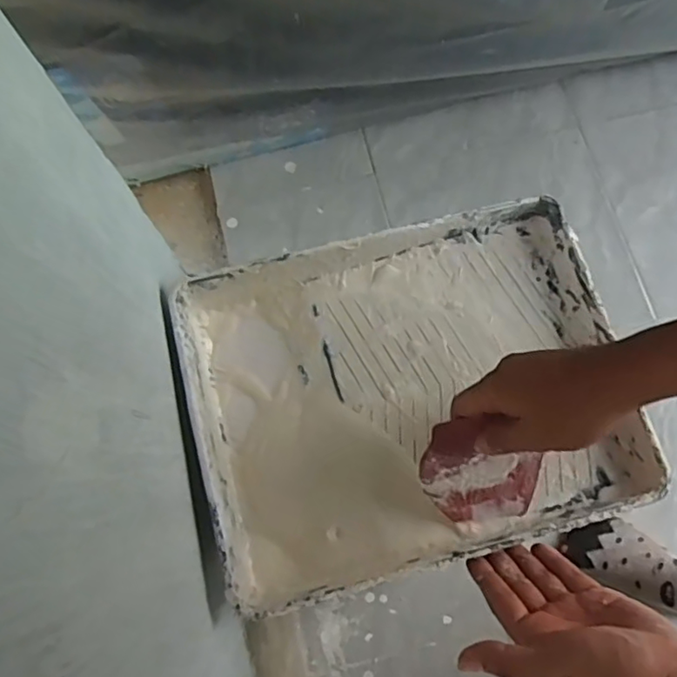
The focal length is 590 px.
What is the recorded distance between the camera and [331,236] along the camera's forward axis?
3.491 feet

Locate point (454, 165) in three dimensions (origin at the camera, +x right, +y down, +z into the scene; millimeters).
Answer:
(208, -309, 1066)

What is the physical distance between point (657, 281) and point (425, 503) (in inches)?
29.22

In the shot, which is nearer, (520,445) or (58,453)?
(58,453)

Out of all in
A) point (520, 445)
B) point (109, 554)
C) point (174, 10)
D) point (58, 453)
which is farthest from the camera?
point (174, 10)

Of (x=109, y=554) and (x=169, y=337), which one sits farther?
(x=169, y=337)

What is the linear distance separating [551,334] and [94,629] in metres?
0.41

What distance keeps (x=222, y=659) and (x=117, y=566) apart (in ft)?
0.69

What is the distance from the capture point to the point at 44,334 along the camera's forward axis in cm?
26.8

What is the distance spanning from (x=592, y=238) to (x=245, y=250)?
1.986 ft

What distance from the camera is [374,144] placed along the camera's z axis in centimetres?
108.5

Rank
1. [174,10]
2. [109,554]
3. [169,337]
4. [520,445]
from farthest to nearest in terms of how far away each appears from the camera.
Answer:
[174,10], [169,337], [520,445], [109,554]

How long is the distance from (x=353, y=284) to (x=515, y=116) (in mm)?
727

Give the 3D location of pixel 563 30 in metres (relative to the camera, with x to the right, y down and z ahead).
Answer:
(0.325, -0.446, 0.861)

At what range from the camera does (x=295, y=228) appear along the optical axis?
106.2 centimetres

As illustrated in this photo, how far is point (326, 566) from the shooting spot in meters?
0.49

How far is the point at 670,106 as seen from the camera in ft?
3.50

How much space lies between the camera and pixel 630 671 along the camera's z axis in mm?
333

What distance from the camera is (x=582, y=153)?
3.483 ft

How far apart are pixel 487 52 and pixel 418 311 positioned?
1.825ft

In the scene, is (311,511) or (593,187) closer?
(311,511)

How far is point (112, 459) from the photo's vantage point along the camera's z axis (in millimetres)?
316

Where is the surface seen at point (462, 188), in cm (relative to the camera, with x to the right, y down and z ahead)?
(22.1, -26.6, 105.7)
